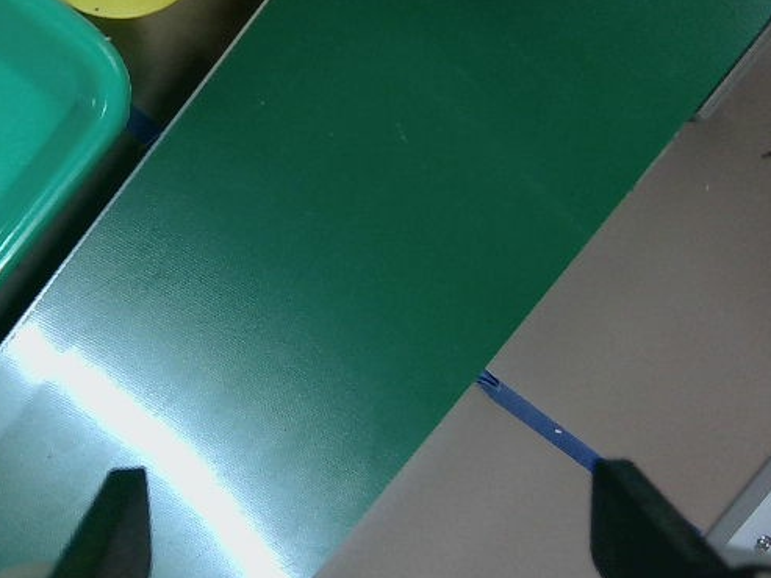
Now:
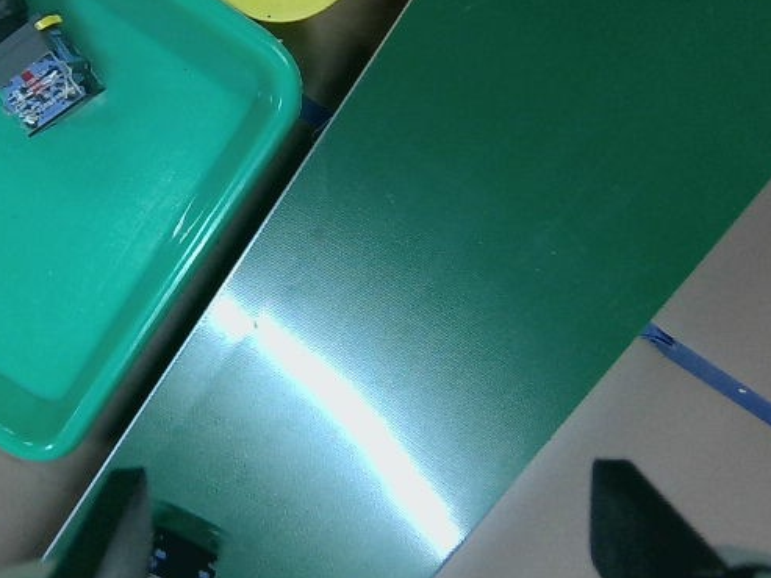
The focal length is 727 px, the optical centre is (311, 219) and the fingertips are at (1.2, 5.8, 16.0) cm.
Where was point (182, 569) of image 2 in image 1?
out of view
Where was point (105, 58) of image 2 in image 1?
out of view
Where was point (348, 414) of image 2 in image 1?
[167, 461]
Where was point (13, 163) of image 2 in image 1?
out of view
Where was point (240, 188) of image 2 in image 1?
[50, 204]
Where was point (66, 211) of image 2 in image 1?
out of view
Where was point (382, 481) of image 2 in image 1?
[208, 533]
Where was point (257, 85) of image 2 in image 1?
[77, 86]
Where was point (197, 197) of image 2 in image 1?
out of view
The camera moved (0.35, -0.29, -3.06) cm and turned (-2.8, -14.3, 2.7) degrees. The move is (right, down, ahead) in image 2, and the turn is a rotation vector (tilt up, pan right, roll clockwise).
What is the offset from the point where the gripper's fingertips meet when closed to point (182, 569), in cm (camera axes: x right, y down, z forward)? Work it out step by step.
In image 1: out of view, so can't triangulate
Depth ~ 32.3 cm
Right of the camera = (x - centre x) * depth / focal length = (182 - 311) * 32.3 / 727 = -5.7 cm
Down from the camera = (y - centre y) * depth / focal length = (569 - 219) * 32.3 / 727 = 15.6 cm
From the fingertips = (right, down, depth) - fingertips = (-5.7, 15.6, 32.3) - (1.2, 5.8, 16.0) = (-6.9, 9.8, 16.3) cm
If I closed now, would that point be between the fingertips? no
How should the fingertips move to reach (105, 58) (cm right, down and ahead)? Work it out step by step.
In image 1: out of view, so can't triangulate
Depth ~ 33.8 cm
Right of the camera = (x - centre x) * depth / focal length = (105 - 311) * 33.8 / 727 = -9.6 cm
Down from the camera = (y - centre y) * depth / focal length = (58 - 219) * 33.8 / 727 = -7.5 cm
From the fingertips = (right, down, depth) - fingertips = (-9.6, -7.5, 33.8) - (1.2, 5.8, 16.0) = (-10.8, -13.3, 17.8) cm
If I closed now, would that point be between the fingertips? no
